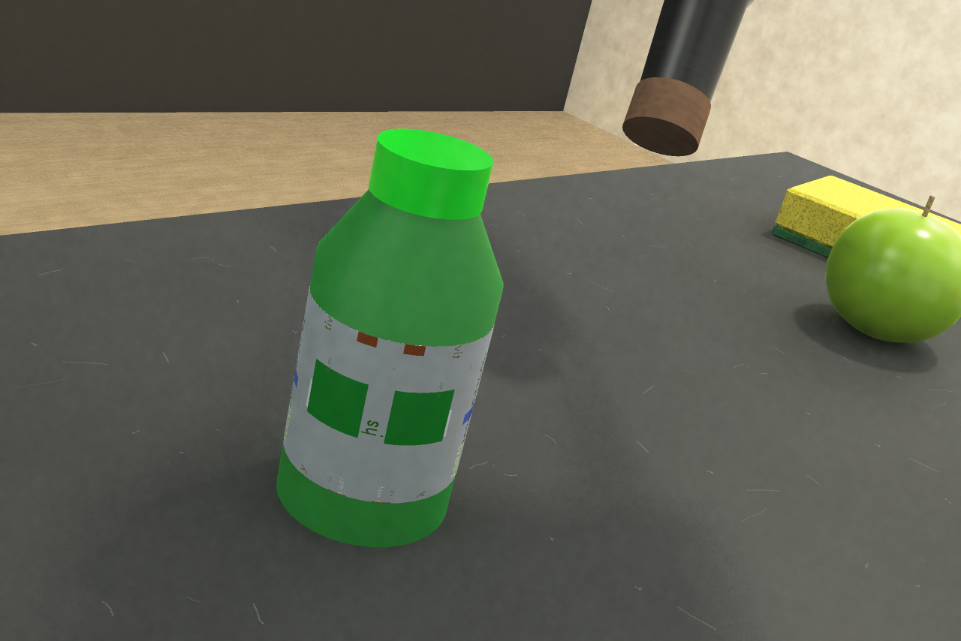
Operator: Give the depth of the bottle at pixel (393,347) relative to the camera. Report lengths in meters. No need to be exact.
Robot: Approx. 0.26 m
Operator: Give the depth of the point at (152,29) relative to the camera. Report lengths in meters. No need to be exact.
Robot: Approx. 2.78 m
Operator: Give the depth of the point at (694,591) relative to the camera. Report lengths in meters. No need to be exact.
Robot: Approx. 0.31 m
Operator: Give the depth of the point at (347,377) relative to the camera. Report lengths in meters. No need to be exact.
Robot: Approx. 0.27 m
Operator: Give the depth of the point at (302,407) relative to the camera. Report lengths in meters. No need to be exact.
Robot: Approx. 0.28 m
